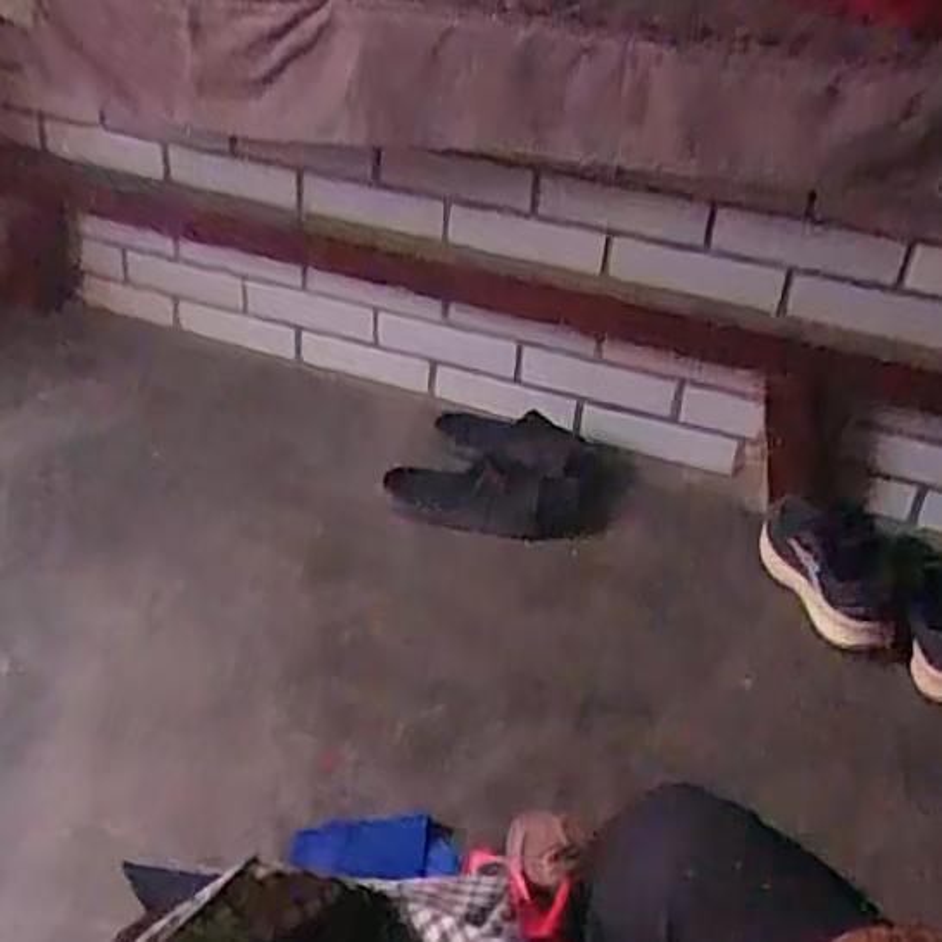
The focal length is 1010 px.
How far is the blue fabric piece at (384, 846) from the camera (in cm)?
96.0
